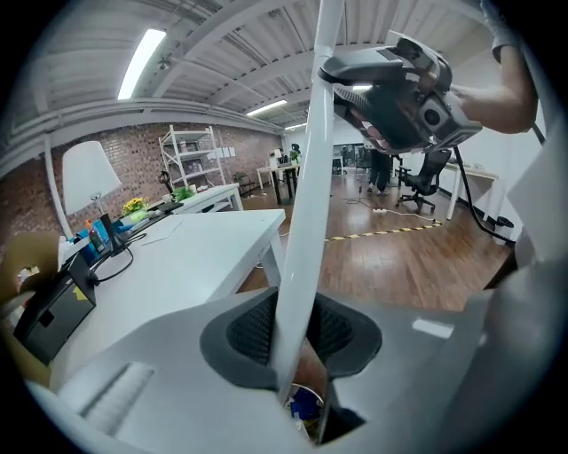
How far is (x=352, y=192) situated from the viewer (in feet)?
9.549

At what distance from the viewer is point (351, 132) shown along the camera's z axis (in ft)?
15.615

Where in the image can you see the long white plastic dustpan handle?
(309, 195)

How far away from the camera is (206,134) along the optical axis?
96.72 inches

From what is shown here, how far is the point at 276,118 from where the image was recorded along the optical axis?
488.2 cm

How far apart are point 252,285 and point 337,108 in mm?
1249

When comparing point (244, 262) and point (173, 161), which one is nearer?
point (244, 262)

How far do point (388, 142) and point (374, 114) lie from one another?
0.109 feet

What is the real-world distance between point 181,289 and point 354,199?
2846mm

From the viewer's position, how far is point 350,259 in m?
1.191

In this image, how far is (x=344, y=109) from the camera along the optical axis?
117 millimetres

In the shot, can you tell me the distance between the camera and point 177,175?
2442 mm

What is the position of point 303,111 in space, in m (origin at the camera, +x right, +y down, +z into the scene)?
(0.771, -4.624, 4.604)

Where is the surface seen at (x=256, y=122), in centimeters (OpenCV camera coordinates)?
(-116.8, -399.5, 458.4)

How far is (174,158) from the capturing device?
2064 millimetres

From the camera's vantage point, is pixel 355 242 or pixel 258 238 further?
pixel 355 242

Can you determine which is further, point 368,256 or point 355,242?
point 355,242

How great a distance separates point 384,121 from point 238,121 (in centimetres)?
563.3
